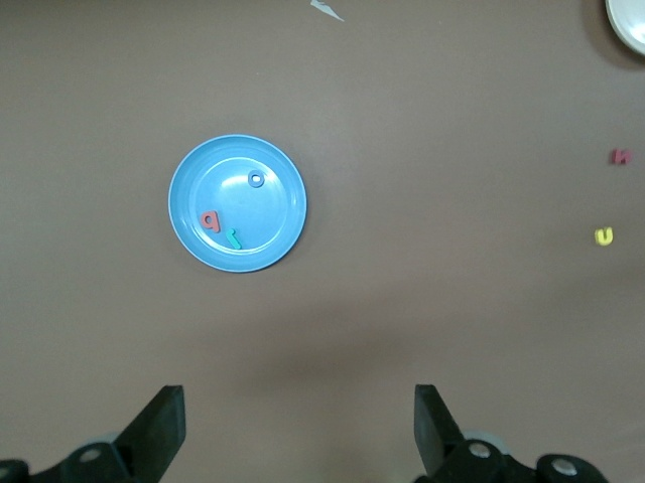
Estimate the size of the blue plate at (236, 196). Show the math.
Real span: about 19.8 cm
Edge pixels: (237, 135), (237, 272)
Span in pixels = 272 - 135 = 137 px
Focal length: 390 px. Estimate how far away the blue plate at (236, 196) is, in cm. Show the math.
Distance from the camera = focal length * real span / span in pixels = 390 * 19.8 / 137 = 56.4 cm
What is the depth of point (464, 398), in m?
0.63
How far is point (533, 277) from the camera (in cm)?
61.9
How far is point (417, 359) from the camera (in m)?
0.62
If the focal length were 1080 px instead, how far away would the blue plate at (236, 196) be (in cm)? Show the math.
Distance from the camera = focal length * real span / span in pixels = 1080 * 19.8 / 137 = 156.1 cm
